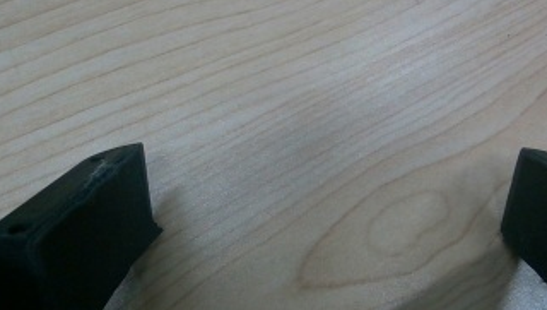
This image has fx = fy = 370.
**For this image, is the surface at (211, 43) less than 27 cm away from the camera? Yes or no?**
yes

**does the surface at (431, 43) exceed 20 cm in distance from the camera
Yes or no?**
no

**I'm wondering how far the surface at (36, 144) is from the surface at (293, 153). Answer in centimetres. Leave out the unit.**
7.4

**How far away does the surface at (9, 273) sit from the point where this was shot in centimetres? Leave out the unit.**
5.7

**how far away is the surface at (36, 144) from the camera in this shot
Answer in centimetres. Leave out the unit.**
11.1

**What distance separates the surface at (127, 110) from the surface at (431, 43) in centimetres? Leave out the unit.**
9.9

